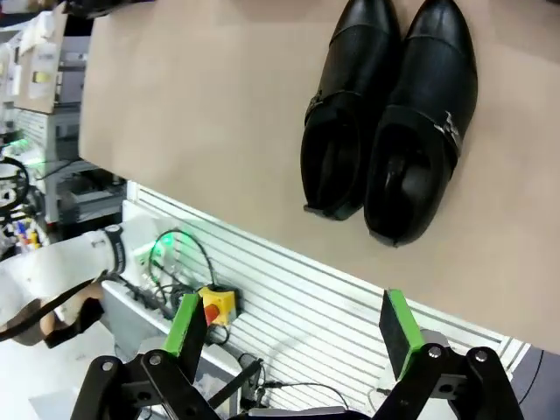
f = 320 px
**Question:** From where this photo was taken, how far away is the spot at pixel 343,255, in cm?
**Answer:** Approximately 40.1 cm.

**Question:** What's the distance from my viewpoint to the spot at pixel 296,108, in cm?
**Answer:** 39.8 cm, roughly.

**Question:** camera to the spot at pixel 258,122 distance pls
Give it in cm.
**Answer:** Roughly 43.2 cm.

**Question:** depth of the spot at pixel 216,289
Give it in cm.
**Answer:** Depth: 71.2 cm.

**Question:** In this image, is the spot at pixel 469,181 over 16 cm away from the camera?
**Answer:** yes

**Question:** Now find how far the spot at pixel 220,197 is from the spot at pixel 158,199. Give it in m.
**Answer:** Around 0.380 m.

